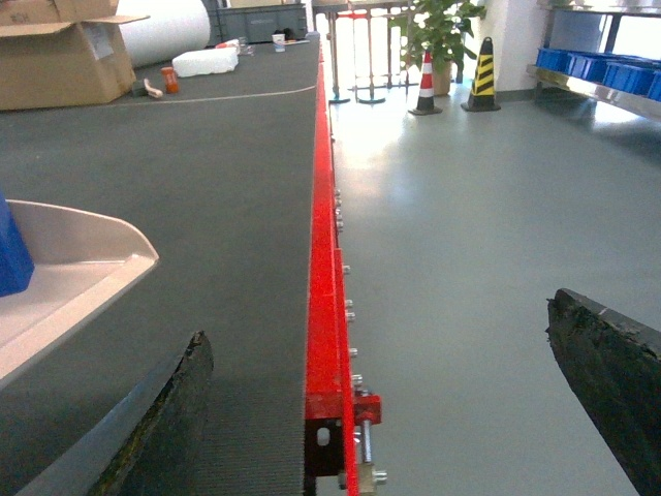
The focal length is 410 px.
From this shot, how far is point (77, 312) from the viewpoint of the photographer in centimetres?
26.3

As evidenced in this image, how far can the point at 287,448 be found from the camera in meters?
0.325

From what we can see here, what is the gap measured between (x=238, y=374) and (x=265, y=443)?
0.078 m

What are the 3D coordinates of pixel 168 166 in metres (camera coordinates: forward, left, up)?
(0.948, 0.393, 0.206)

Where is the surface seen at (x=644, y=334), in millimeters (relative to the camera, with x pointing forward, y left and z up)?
(76, -56, -14)

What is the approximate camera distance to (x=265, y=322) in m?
0.448

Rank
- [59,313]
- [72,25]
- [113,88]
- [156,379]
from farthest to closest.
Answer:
[113,88] > [72,25] > [59,313] > [156,379]

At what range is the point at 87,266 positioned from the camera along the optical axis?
328 millimetres

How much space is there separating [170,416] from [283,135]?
91.0cm

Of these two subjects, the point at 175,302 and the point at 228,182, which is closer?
the point at 175,302

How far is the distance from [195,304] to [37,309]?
0.218 metres

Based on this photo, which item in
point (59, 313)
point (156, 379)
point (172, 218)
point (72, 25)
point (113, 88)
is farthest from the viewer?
point (113, 88)

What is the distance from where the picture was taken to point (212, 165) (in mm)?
913

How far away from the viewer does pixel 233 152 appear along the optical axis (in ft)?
3.086

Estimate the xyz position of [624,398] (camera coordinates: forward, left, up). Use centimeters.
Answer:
(7.7, -5.3, -2.7)

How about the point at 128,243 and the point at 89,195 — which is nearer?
the point at 128,243

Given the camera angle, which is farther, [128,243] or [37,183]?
[37,183]

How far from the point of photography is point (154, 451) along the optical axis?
0.231ft

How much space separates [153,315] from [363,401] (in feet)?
0.851

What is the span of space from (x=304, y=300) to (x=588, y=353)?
393 millimetres

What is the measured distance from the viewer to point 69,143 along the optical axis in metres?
1.111

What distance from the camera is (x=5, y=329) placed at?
273 millimetres
